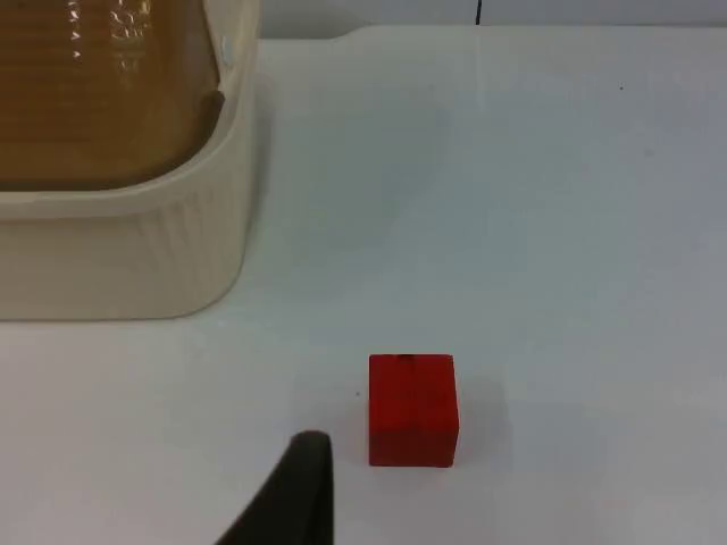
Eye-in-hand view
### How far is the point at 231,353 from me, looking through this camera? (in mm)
469 mm.

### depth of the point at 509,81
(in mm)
672 mm.

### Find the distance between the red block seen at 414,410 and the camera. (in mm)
378 mm.

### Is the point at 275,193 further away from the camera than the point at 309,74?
No.

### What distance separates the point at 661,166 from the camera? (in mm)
586 mm.

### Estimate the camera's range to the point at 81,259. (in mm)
428 mm.

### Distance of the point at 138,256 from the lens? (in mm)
428 mm.

